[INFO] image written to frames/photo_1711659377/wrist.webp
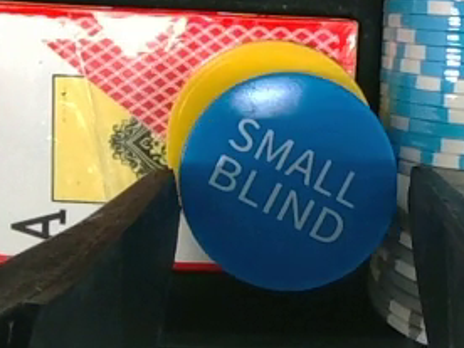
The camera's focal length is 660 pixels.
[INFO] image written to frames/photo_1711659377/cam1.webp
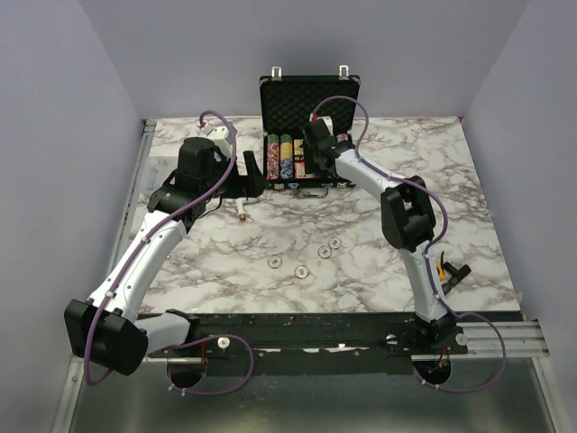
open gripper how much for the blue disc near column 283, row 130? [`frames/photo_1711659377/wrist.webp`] 4.6 centimeters
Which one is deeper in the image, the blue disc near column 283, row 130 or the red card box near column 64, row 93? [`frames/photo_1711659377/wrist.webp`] the red card box
